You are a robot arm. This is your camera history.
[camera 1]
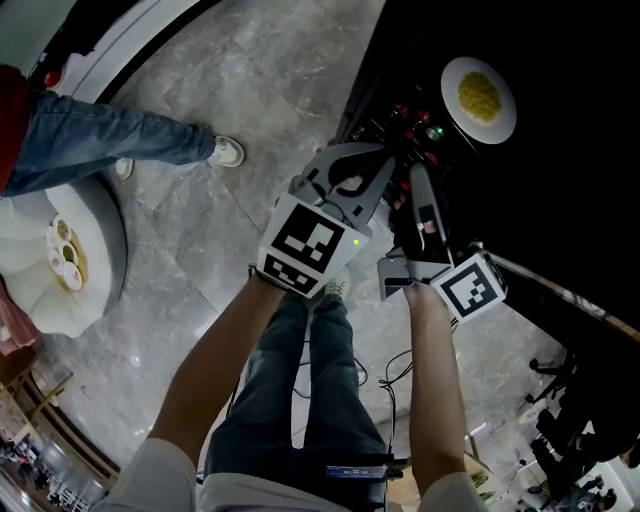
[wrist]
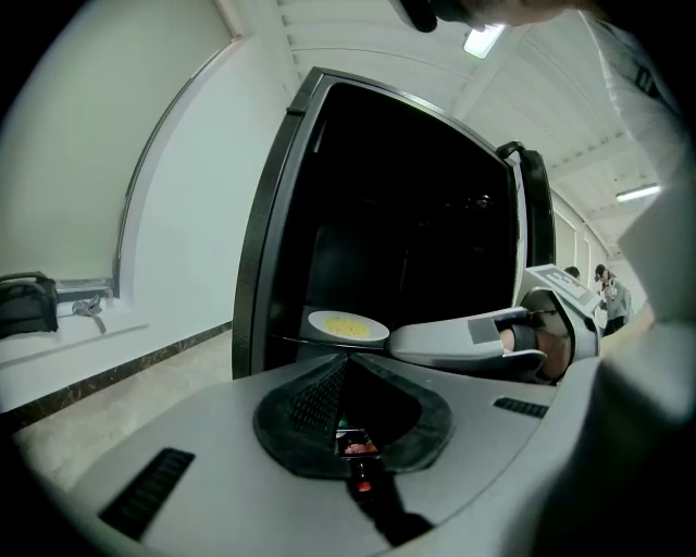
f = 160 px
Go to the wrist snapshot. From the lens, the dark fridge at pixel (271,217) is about 0.128 m away.
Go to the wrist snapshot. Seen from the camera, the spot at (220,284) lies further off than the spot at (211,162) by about 0.376 m.
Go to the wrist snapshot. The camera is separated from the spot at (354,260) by 0.463 m.
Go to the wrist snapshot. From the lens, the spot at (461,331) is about 0.088 m away.
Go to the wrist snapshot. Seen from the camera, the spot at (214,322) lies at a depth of 1.147 m.
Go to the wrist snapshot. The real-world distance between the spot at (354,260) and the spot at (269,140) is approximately 1.706 m.
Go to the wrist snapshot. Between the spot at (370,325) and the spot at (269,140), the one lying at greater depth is the spot at (269,140).
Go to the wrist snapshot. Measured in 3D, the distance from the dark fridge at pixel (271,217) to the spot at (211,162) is 1.284 m.
